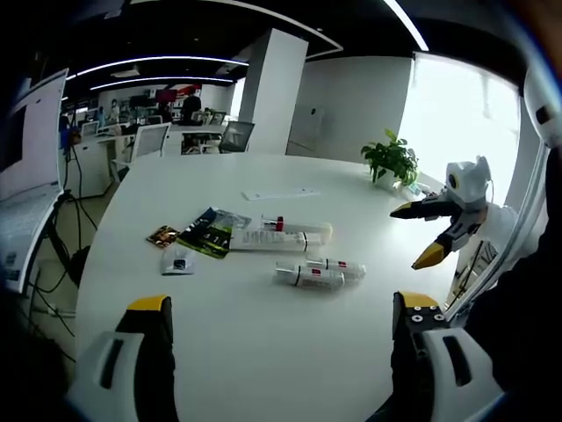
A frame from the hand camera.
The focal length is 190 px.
Operator: Is point 343,103 out past 5.2 m from the camera? (yes/no)
Robot: No.
Operator: what is distance of point 278,349 to the camera
(Unit: meters) Leave out the unit.
Robot: 0.19
Operator: From where this photo was taken, how far away is point 182,85 (meters)? Leave out the unit.
Robot: 4.43
Operator: Point 281,345 to point 337,144, how far (meters)? Leave out the unit.
Robot: 3.19
Operator: How far is point 281,345 from where the picture was taken (meters)? Leave out the unit.
Robot: 0.20
Operator: Say whether point 306,257 sits closer to the lens than point 337,144 does. (yes/no)
Robot: Yes.
